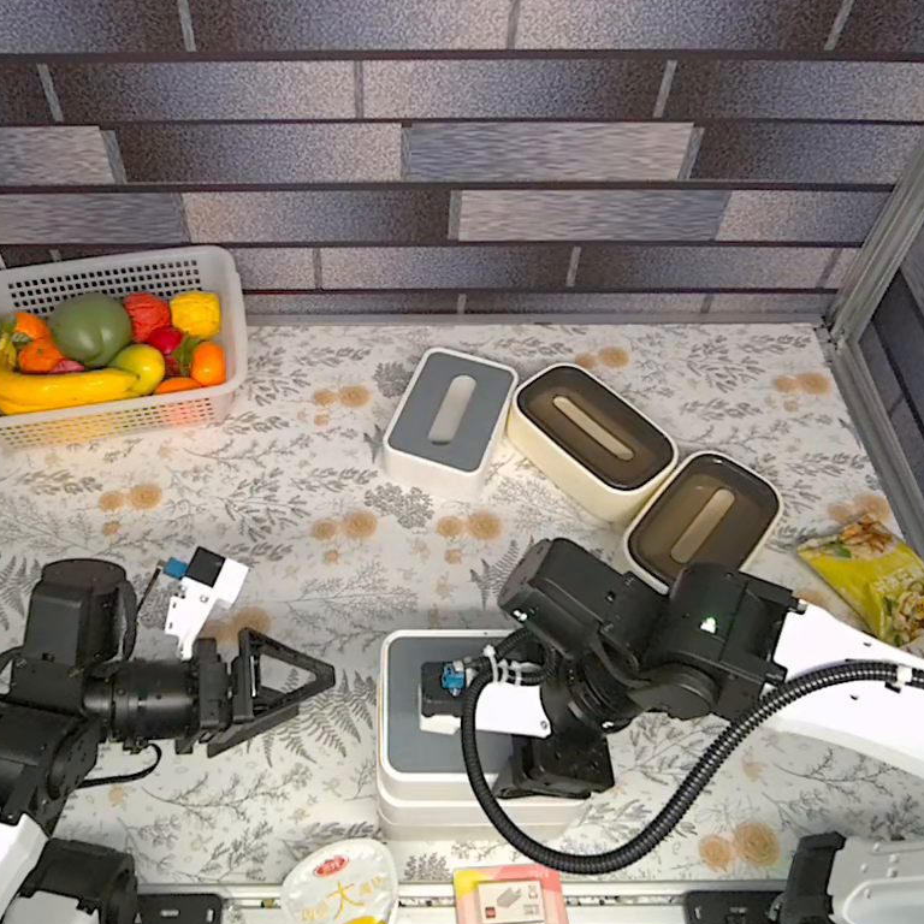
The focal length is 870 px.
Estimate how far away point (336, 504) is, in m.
1.042
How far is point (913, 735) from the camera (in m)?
0.452
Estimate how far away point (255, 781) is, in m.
0.844
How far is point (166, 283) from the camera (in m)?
1.194
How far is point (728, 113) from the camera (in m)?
1.038
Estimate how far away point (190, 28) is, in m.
0.948
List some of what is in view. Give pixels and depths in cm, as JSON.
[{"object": "white yellow snack pouch", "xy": [341, 894], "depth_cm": 70.0}, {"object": "yellow toy banana", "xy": [9, 389], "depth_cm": 102.0}, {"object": "green toy apple", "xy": [138, 357], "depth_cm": 108.4}, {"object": "orange toy fruit", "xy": [207, 365], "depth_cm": 111.8}, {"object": "yellow toy pepper", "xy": [200, 314], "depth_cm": 116.7}, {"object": "white plastic basket", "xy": [43, 349], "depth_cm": 112.0}]
